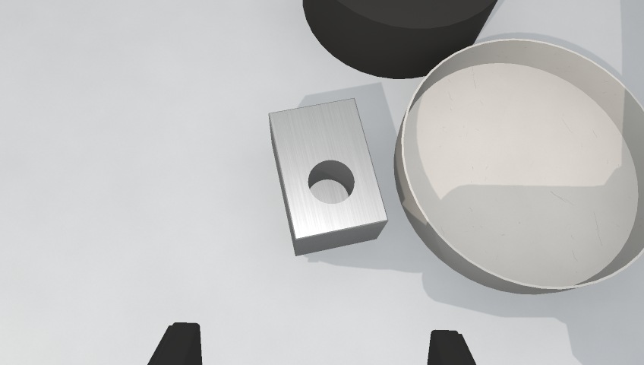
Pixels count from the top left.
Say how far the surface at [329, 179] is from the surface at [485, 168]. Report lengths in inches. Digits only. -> 3.4
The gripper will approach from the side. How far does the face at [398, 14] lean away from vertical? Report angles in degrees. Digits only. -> 90
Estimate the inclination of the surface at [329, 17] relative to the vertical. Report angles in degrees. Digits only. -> 0
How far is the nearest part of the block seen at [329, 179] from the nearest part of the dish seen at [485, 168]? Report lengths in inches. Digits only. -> 0.7
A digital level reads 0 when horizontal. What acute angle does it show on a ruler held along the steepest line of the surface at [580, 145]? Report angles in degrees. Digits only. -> 0
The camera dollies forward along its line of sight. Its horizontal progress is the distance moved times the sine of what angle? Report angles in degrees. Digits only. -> 20
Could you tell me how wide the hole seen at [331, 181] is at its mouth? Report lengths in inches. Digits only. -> 0.9
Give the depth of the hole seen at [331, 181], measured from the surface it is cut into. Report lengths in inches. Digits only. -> 1.1
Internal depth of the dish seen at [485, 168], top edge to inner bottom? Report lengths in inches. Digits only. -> 0.9
